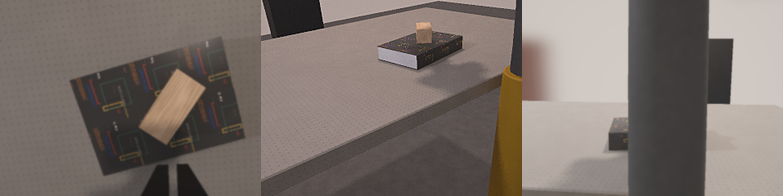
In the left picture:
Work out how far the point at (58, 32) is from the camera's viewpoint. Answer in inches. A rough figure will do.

12

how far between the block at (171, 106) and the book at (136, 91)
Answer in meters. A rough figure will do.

0.05

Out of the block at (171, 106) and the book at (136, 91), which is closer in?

block

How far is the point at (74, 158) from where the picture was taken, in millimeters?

324

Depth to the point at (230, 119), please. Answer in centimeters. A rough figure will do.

25

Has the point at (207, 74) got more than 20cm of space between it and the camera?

yes

